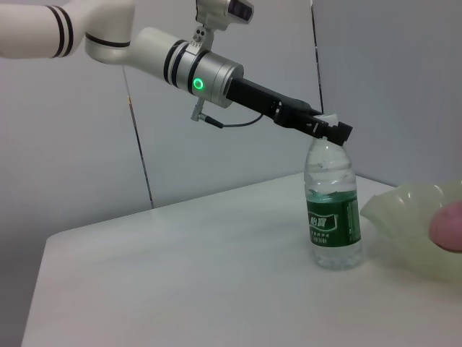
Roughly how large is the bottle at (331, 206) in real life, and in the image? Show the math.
Actual span ~ 14.9 cm
Opposite edges: (326, 140), (337, 269)
Span in pixels = sqrt((337 - 326)**2 + (269 - 140)**2) = 129 px
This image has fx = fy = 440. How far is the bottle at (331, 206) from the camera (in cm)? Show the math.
Depth = focal length * actual span / span in pixels = 440 * 14.9 / 129 = 50.8 cm
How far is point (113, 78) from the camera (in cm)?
79.9
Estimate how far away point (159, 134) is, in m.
0.847
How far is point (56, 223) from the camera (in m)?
0.817
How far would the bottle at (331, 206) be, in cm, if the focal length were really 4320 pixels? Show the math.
Depth = focal length * actual span / span in pixels = 4320 * 14.9 / 129 = 499.0 cm
